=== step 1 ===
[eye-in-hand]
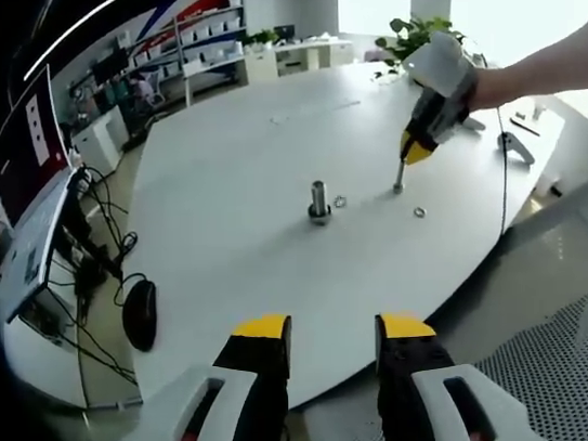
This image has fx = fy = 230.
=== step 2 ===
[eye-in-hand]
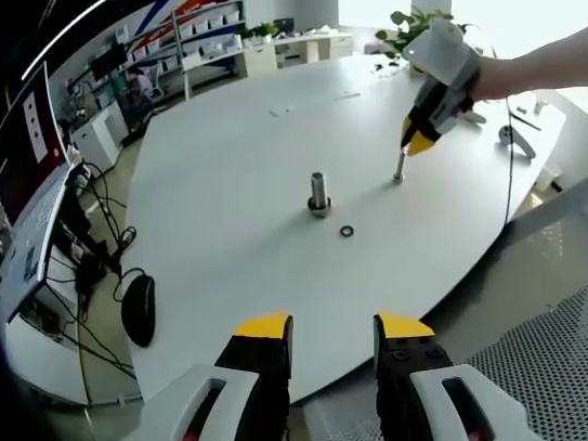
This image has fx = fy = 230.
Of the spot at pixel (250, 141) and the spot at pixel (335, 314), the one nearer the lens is the spot at pixel (335, 314).
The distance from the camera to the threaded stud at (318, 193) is 0.311 meters.
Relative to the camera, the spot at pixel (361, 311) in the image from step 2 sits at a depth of 0.243 meters.
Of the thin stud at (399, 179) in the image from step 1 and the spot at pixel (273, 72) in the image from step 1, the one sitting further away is the spot at pixel (273, 72) in the image from step 1.
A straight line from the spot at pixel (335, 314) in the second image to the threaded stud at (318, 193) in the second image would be 0.160 meters long.
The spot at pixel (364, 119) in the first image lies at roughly 0.568 meters from the camera.
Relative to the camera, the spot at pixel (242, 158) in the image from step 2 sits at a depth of 0.477 meters.
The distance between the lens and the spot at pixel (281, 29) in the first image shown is 2.850 meters.
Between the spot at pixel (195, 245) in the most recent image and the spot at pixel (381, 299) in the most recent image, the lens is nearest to the spot at pixel (381, 299) in the most recent image.
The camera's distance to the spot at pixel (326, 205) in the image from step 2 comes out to 0.330 meters.
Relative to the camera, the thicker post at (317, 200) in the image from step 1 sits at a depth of 0.315 meters.
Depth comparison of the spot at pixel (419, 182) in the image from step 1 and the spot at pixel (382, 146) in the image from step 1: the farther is the spot at pixel (382, 146) in the image from step 1.
